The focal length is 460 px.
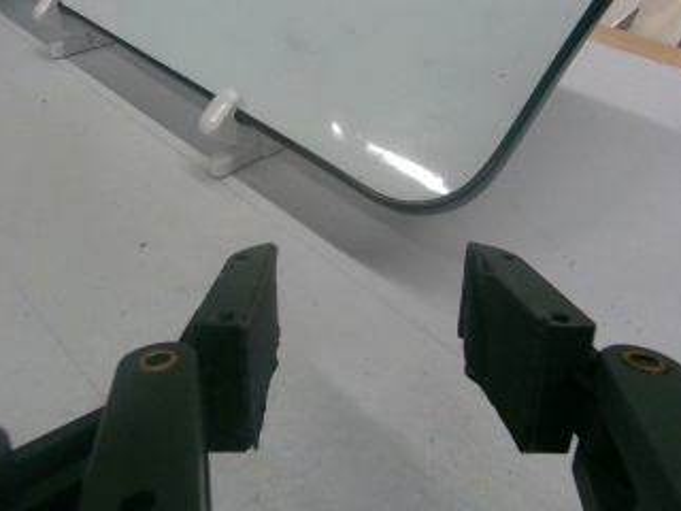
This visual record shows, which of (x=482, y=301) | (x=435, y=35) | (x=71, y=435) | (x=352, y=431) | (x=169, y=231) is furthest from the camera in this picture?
(x=169, y=231)

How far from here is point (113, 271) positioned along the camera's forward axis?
179mm

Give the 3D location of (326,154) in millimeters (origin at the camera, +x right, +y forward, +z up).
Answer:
(-6, 181, 40)

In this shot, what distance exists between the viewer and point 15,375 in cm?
14.8

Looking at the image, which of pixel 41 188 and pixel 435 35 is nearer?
pixel 435 35

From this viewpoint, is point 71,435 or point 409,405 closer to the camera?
point 71,435

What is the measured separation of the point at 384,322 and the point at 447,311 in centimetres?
2.5

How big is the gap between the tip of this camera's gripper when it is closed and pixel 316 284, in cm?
6.9

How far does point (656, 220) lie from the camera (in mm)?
216

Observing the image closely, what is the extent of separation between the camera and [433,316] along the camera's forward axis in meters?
0.173

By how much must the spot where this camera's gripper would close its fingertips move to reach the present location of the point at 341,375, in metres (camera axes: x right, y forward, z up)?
(-0.006, 0.042, -0.034)

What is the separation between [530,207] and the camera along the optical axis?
8.57 inches

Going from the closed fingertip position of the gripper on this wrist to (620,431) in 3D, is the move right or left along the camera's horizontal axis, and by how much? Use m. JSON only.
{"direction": "right", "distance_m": 0.030}

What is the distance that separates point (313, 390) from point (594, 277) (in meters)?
0.124

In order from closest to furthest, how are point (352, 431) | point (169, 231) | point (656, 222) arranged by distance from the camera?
point (352, 431) → point (169, 231) → point (656, 222)

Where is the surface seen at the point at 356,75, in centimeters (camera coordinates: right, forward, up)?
(0.6, 18.1, 7.1)

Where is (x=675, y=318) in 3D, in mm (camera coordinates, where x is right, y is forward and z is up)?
(128, 179, -24)

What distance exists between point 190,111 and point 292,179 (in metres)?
0.083

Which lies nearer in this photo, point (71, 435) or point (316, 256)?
point (71, 435)

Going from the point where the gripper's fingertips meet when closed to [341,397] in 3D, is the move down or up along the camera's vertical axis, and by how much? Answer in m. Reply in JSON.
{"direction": "down", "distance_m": 0.039}

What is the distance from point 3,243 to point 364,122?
0.507ft

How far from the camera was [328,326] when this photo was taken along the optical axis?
167mm

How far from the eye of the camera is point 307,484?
0.430 feet

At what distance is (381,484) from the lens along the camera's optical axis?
13.2 centimetres

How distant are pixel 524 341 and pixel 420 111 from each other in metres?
0.113

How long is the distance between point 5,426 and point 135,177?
0.120 m

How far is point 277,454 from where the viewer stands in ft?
0.447
